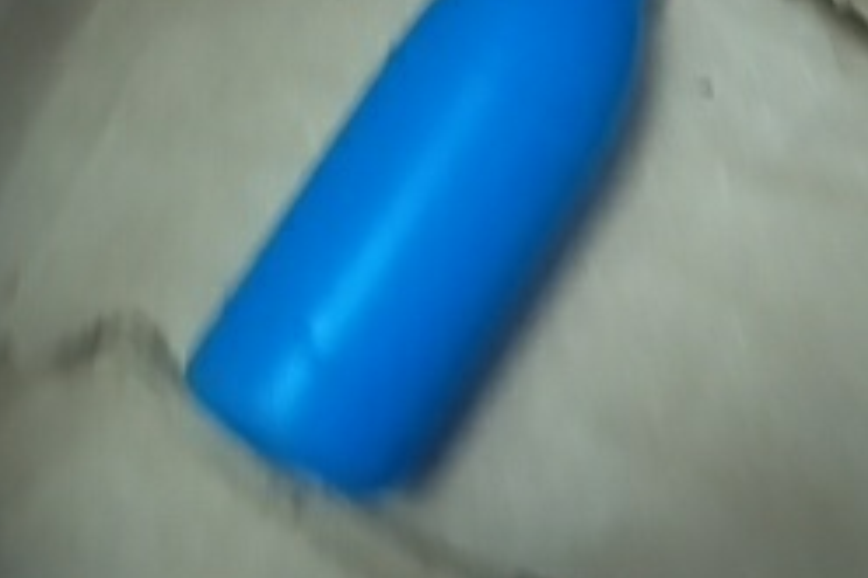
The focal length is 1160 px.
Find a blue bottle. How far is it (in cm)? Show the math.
Pixel: (351, 341)
Edge pixels: (391, 61), (589, 193)
Apparent size = √((589 - 391)² + (193 - 61)²) = 238 px
Actual size ≈ 3.3 cm
Depth = focal length × actual size / apparent size = 1160 × 3.3 / 238 = 16.1 cm
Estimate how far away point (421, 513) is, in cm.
17.3
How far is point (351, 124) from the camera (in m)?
0.159
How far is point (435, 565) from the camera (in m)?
0.171
